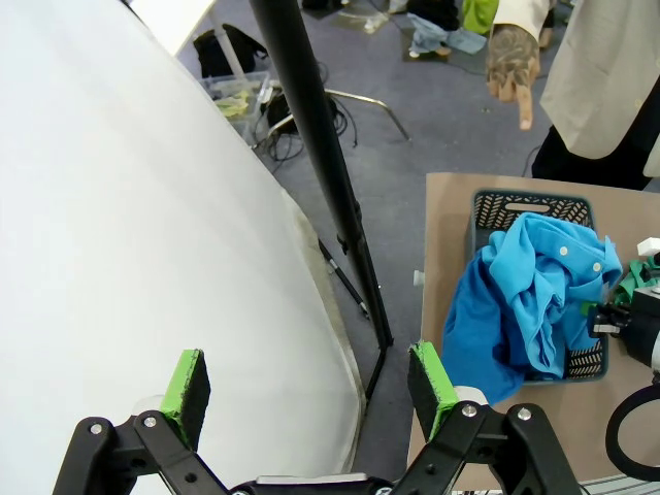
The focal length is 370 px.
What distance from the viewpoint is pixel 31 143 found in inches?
9.92

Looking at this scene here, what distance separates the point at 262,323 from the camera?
693mm

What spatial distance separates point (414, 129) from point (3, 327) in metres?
1.920

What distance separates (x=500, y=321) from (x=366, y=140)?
1.572 metres

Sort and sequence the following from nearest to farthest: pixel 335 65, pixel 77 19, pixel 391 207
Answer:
1. pixel 77 19
2. pixel 391 207
3. pixel 335 65

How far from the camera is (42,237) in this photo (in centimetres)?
24.6

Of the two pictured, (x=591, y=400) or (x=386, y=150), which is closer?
(x=591, y=400)

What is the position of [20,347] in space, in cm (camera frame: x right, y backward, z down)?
(-21.0, -19.3, 6.4)

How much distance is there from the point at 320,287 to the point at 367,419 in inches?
23.22

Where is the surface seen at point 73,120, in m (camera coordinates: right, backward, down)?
(-0.270, -0.325, -0.146)

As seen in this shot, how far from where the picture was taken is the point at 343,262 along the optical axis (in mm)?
1664

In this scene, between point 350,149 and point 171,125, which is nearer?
point 171,125

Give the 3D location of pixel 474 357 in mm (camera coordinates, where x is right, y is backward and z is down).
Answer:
(191, -432, 129)

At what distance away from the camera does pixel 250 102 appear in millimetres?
2034

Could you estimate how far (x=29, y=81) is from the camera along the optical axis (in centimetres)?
25.9

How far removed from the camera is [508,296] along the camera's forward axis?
416 mm

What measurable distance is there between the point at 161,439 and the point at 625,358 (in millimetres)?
754

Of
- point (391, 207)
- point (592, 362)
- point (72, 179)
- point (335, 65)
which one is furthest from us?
point (335, 65)

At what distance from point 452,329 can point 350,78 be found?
1.972 meters

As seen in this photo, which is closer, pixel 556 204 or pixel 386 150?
pixel 556 204

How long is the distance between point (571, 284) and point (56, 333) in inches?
23.25

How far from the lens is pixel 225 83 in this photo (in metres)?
2.152

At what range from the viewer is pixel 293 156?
1931 mm
